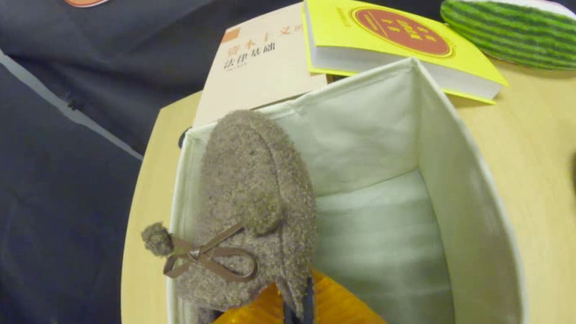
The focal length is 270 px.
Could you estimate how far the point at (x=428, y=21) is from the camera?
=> I'd estimate 32.5 cm.
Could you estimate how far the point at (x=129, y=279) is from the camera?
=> I'd estimate 35.7 cm.
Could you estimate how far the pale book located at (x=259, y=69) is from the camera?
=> I'd estimate 31.2 cm.
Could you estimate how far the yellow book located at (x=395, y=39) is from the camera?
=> I'd estimate 25.2 cm.
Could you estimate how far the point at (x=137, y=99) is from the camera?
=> I'd estimate 65.0 cm.
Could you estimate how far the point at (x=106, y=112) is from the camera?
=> I'd estimate 67.6 cm.
